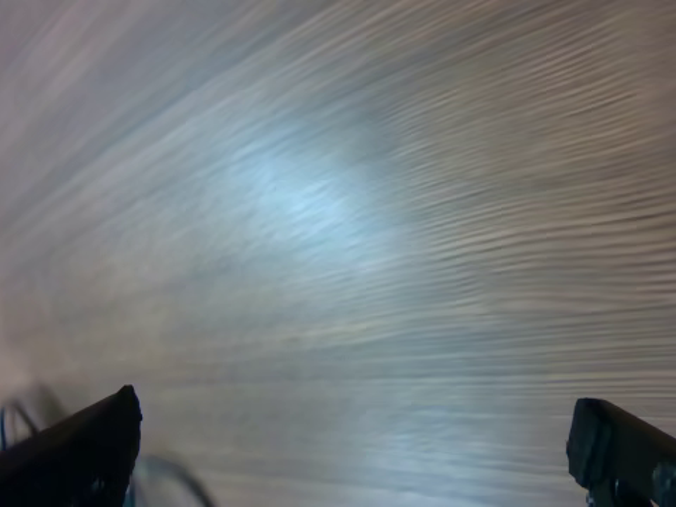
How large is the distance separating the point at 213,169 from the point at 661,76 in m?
0.211

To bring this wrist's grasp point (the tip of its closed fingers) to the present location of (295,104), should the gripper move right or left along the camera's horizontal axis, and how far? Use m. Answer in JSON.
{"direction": "left", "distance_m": 0.025}

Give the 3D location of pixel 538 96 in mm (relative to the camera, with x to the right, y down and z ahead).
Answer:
(73, -57, 161)

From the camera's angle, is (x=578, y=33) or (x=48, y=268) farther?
(x=48, y=268)

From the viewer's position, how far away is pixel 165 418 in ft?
1.125

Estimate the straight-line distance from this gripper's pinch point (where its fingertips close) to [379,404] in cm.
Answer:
14.4

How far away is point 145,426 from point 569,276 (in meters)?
0.331

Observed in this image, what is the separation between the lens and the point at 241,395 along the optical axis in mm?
289

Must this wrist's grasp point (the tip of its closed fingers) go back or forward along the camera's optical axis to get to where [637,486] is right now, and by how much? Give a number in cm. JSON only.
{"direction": "back", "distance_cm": 2.1}

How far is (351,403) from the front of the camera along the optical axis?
0.790ft

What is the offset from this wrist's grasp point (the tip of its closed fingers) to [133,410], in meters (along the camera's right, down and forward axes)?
(-0.047, -0.003, 0.000)

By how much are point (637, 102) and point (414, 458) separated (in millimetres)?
183

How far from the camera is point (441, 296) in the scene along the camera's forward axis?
19.9 cm

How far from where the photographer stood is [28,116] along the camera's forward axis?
14.05 inches

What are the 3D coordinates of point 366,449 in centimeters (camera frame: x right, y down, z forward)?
(1.6, 10.4, 24.2)

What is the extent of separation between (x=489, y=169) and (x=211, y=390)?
0.745 ft

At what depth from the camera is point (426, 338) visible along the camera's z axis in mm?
208

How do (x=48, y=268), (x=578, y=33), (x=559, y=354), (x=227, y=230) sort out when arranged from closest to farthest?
1. (x=578, y=33)
2. (x=559, y=354)
3. (x=227, y=230)
4. (x=48, y=268)

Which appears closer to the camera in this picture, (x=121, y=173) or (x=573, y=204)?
(x=573, y=204)

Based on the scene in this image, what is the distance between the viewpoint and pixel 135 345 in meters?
0.343

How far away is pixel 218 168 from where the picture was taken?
0.257 m

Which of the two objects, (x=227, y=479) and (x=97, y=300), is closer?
(x=227, y=479)

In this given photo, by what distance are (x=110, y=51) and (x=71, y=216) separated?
133 millimetres

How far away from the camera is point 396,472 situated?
23.4 centimetres

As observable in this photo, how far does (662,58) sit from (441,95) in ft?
0.245

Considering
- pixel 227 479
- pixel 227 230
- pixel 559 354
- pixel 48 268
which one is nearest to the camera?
pixel 559 354

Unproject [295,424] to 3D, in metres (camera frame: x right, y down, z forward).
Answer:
(-0.025, 0.100, 0.268)
